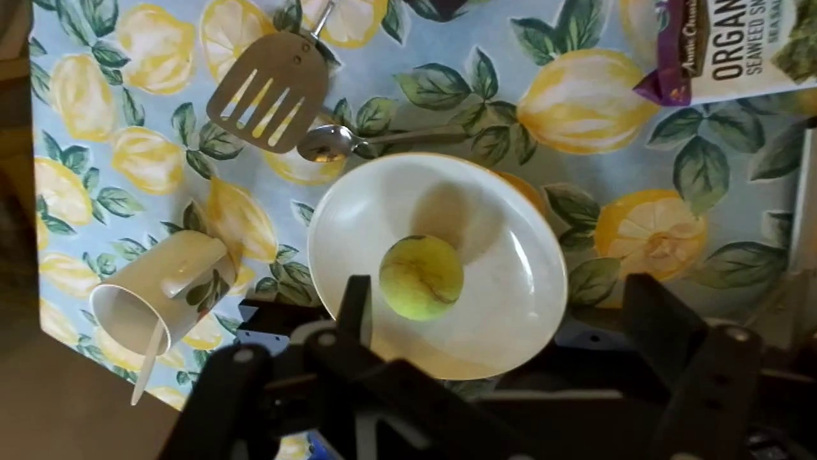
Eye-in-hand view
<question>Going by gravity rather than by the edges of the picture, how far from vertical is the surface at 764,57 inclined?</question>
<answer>79°</answer>
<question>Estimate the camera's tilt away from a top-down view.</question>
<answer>33°</answer>
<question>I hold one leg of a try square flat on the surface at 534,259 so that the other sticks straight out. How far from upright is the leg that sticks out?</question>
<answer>39°</answer>
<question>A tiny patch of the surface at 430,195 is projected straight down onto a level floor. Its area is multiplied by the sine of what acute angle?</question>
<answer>76°</answer>
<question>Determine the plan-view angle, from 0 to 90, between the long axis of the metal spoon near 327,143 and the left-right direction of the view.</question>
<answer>2°</answer>
